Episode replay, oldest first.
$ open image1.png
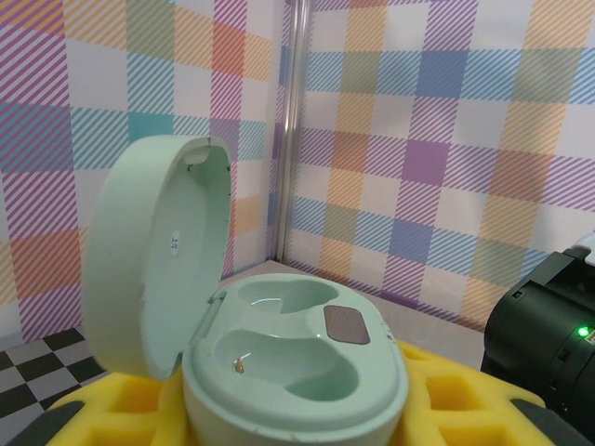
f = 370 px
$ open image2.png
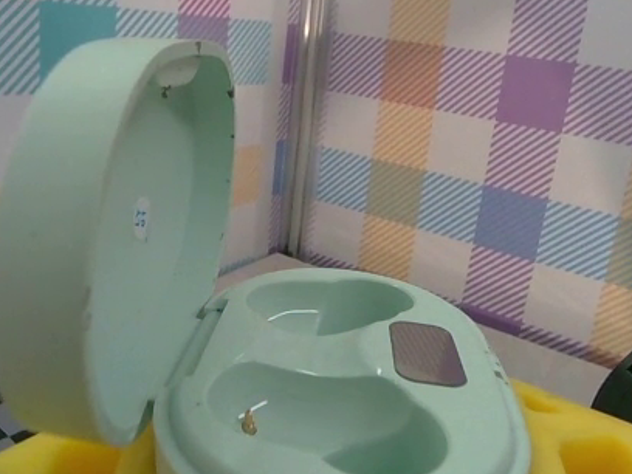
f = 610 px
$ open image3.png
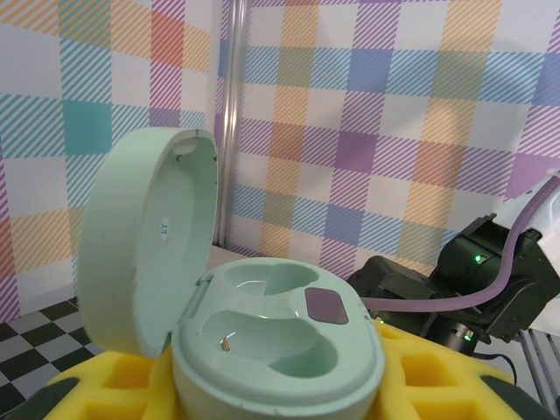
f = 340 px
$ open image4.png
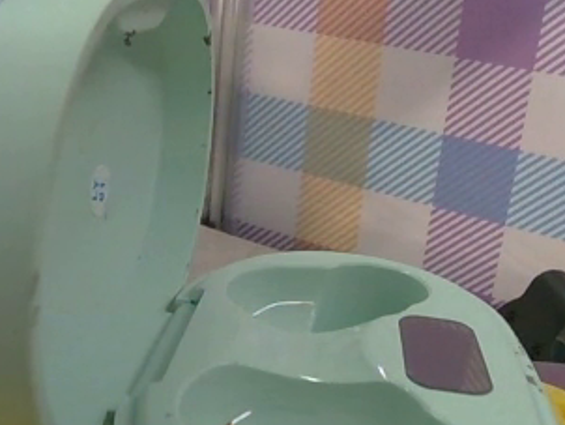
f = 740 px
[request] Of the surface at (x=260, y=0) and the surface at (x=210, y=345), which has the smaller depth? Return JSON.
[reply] {"estimate": "surface at (x=210, y=345)"}
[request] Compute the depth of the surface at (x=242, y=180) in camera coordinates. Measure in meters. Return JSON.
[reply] {"estimate_m": 0.989}
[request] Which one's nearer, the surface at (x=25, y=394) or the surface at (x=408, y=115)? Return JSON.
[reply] {"estimate": "surface at (x=25, y=394)"}
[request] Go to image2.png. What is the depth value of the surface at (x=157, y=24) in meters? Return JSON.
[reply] {"estimate_m": 0.681}
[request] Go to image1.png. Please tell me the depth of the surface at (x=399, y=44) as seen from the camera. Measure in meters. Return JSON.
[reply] {"estimate_m": 0.761}
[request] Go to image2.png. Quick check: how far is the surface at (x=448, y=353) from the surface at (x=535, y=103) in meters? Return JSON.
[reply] {"estimate_m": 0.758}
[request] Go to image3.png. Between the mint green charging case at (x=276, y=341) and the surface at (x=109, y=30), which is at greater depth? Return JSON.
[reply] {"estimate": "surface at (x=109, y=30)"}
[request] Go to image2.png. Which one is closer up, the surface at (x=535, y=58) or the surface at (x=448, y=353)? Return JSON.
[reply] {"estimate": "surface at (x=448, y=353)"}
